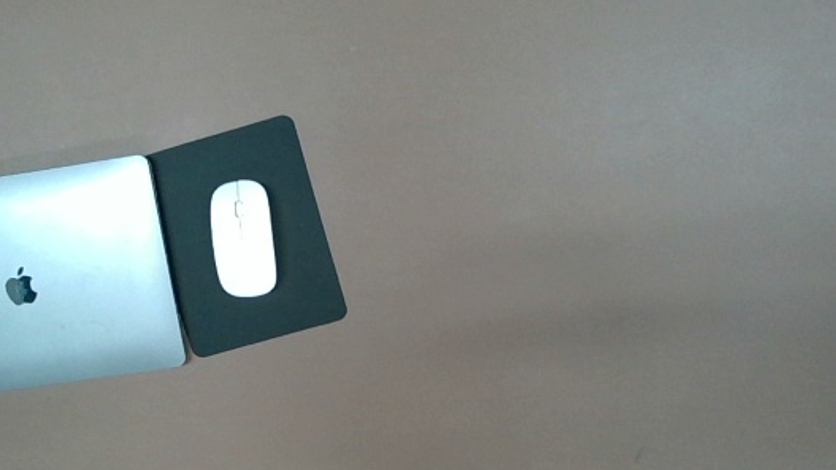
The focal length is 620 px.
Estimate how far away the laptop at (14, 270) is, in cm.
61.1
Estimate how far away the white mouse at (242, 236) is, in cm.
59.3
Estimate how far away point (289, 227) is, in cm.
60.7
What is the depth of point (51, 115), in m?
0.59
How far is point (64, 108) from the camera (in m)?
0.59
